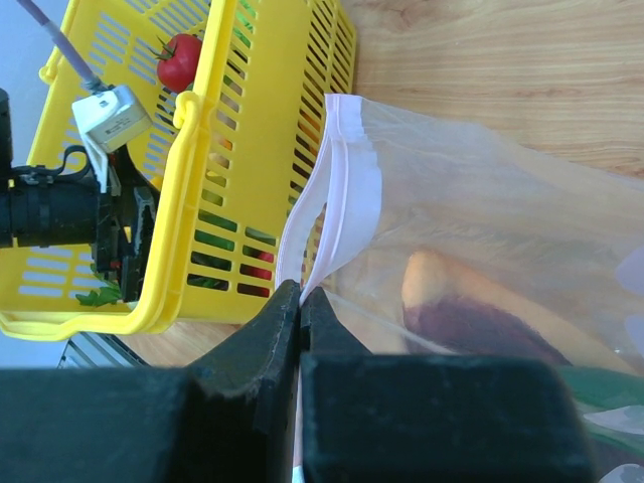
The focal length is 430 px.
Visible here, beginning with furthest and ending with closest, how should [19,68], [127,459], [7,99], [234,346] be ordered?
[19,68]
[7,99]
[234,346]
[127,459]

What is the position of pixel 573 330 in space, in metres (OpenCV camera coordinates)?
(0.176, 0.062, 0.302)

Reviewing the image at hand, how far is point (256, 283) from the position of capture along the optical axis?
1.139 feet

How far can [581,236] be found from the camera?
31.3 centimetres

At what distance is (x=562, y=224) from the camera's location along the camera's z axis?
31.4cm

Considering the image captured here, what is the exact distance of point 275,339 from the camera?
9.4cm

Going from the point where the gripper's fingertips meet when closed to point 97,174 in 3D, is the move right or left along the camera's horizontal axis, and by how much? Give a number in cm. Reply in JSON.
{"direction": "left", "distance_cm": 16.6}

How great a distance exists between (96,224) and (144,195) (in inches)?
2.17

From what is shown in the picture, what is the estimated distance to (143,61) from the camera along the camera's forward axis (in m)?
0.593

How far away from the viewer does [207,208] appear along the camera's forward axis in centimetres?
30.0

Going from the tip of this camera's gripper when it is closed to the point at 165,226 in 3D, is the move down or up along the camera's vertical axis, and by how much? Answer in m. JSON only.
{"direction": "up", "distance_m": 0.026}

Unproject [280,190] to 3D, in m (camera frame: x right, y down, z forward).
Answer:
(-0.036, -0.045, 0.378)

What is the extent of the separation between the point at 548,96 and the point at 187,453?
1.457 ft

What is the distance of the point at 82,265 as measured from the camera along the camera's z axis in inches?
19.95

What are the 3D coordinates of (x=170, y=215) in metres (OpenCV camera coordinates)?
(-0.094, -0.016, 0.267)

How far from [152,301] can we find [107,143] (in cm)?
13.3

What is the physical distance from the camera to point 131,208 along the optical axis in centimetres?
33.5

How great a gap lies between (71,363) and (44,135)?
44.8 cm

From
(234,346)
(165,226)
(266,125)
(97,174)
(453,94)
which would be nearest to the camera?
(234,346)

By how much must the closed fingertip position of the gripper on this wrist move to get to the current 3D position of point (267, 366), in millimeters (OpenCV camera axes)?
(-3, 6, -71)

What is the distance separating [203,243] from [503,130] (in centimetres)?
29.7

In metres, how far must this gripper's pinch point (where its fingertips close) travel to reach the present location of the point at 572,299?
0.245

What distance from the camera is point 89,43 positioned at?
1.752 feet

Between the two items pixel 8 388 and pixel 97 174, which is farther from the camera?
pixel 97 174

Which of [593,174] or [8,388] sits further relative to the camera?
[593,174]

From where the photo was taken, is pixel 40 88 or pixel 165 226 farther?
pixel 40 88

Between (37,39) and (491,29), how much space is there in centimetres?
65.4
